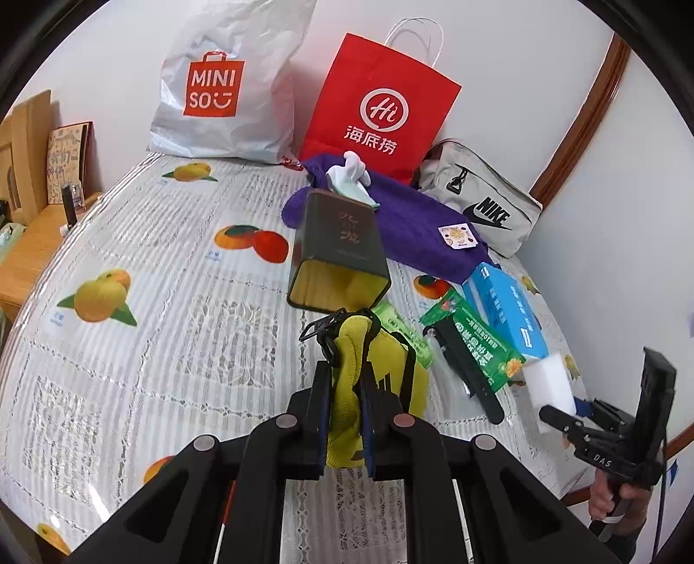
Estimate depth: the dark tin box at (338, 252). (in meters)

0.213 m

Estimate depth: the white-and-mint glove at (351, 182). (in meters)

0.380 m

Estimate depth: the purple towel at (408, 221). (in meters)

0.432 m

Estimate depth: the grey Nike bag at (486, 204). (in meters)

0.496 m

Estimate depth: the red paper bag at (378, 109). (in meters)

0.372 m

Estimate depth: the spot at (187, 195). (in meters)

0.283 m

